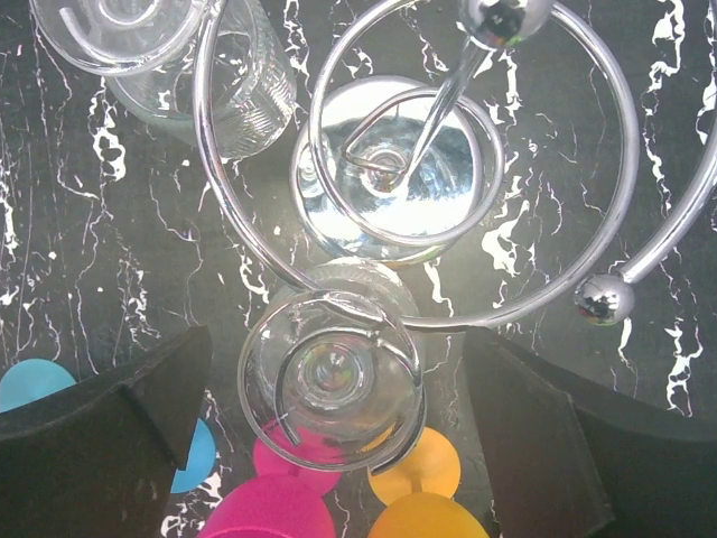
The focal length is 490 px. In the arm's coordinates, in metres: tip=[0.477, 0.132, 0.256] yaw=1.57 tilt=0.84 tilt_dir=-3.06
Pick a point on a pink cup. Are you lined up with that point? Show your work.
Pink cup: at (273, 509)
Where the gripper would land if lowered vertically: (316, 331)
Gap right in the image ≈ -0.037 m
Gap up in the image ≈ -0.108 m
Image right, in the arm's axes = (cos(yaw), sin(yaw)) = (cos(1.57), sin(1.57)) = (0.001, 1.000)
Image up, in the arm's axes = (-sin(yaw), cos(yaw)) = (-1.000, 0.001)
Move = gap right × image right + gap up × image up = -0.037 × (0.001, 1.000) + (-0.108) × (-1.000, 0.001) = (0.108, -0.037) m
Goal = tip + move = (0.477, 0.132) + (0.108, -0.037) = (0.585, 0.095) m
Distance to move = √(0.108² + (-0.037)²) = 0.114 m
Lined up (within 0.02 m)? 0.114 ≥ 0.02, so no
